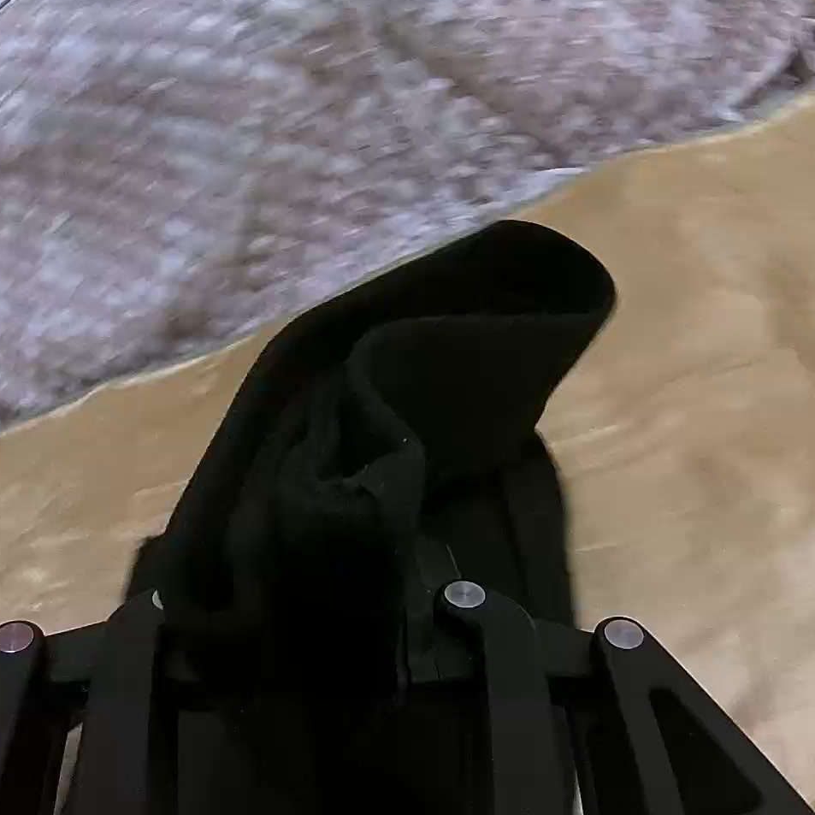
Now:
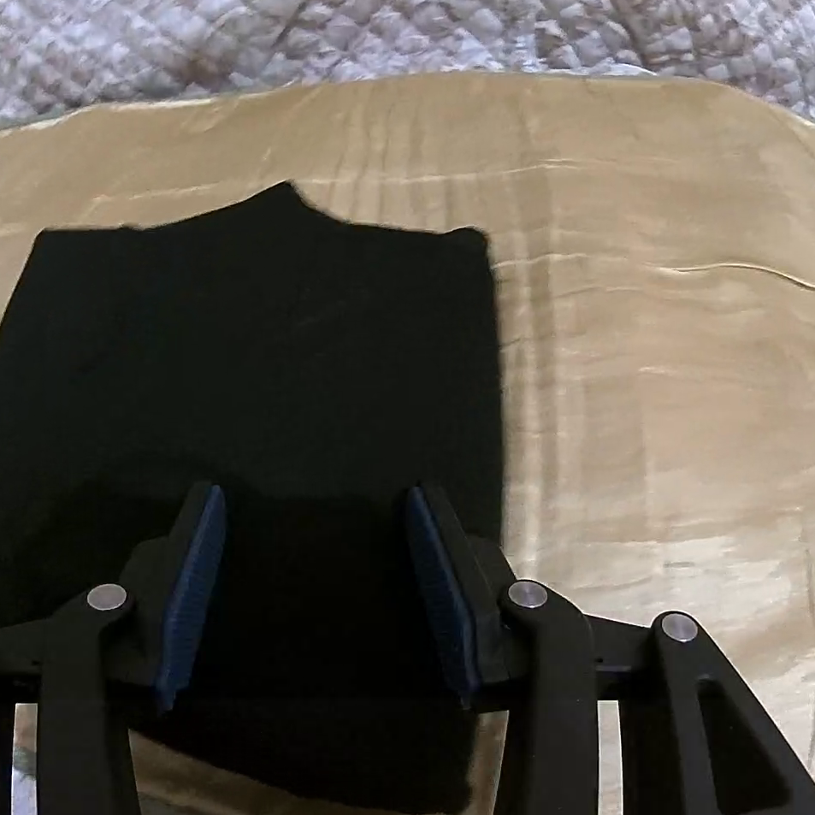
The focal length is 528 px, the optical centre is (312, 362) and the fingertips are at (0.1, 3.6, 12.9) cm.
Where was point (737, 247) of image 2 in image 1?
[667, 364]
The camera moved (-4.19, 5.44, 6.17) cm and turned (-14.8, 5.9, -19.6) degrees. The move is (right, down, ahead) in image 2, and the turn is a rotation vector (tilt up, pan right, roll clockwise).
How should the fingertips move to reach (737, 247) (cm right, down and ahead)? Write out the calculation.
In image 1: (667, 364)
Lens distortion: too large to triangulate
Depth by eye: about 18.8 cm
Right of the camera: about 20.5 cm
Down from the camera: about -5.6 cm
Offset = (right, down, depth) - fingertips = (20.5, -5.6, 18.8) - (0.1, 3.6, 12.9) = (20.4, -9.2, 5.9) cm
Between the fingers? no
